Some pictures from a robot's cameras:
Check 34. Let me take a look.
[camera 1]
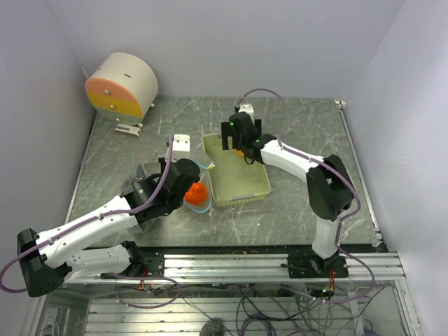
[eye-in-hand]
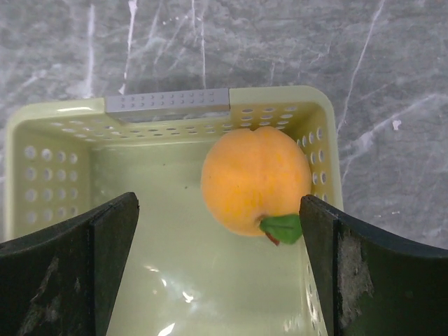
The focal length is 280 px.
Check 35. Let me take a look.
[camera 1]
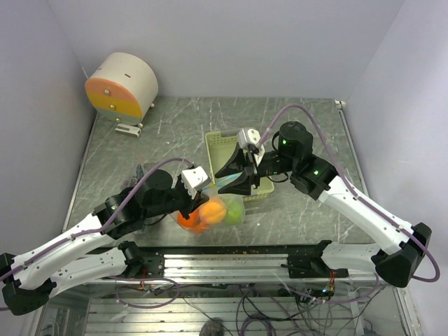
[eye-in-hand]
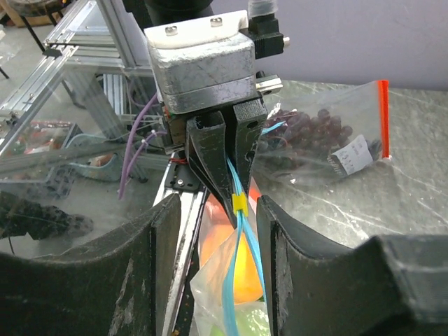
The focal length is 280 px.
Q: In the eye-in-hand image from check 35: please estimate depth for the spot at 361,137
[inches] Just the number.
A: 17
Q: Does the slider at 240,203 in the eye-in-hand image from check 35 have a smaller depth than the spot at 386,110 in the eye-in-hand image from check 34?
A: yes
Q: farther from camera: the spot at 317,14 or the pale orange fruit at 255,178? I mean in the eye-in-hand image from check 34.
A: spot at 317,14
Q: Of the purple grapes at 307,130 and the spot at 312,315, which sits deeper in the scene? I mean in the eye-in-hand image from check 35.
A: purple grapes at 307,130
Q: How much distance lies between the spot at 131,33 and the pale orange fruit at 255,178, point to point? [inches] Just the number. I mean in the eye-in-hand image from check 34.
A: 8
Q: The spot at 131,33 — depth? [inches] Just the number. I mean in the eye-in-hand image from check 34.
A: 10
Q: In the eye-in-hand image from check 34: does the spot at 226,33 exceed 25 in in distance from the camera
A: no
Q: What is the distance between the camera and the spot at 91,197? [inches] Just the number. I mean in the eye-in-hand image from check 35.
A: 57
